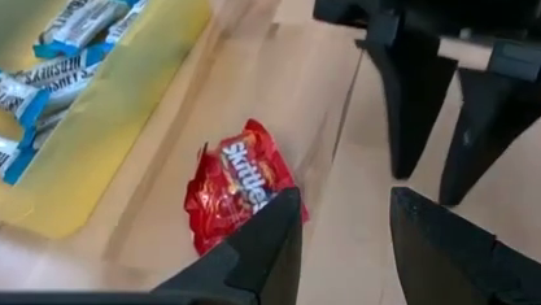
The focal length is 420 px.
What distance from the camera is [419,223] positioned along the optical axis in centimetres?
8.2

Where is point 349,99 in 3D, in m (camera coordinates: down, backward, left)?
(-0.038, -0.295, -0.057)

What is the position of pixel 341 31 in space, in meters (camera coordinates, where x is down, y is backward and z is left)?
(-0.098, -0.333, -0.058)

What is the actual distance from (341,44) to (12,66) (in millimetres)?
309

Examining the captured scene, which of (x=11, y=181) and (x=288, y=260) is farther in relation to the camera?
(x=11, y=181)

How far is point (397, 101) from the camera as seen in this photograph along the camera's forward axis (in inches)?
8.40

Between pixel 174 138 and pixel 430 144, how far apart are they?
0.182 meters

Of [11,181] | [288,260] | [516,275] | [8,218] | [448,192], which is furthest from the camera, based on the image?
[11,181]

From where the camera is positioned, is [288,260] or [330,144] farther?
[330,144]

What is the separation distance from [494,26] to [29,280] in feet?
1.007

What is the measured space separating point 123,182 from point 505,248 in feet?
0.917

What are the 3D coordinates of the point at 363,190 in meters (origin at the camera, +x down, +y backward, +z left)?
(0.023, -0.256, -0.058)

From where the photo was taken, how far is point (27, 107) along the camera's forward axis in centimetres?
34.1

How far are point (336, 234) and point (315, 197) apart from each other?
27mm

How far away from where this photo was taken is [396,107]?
215mm

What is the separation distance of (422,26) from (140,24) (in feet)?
0.657

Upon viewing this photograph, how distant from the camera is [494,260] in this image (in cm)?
6.5

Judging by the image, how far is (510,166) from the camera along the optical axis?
0.238 metres

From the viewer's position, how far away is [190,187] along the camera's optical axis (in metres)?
0.279

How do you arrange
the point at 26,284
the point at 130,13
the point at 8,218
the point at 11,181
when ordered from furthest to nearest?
the point at 130,13 → the point at 11,181 → the point at 26,284 → the point at 8,218

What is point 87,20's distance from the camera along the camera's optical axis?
15.58 inches

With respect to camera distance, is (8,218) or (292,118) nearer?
(8,218)

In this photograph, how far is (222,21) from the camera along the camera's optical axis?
379 millimetres
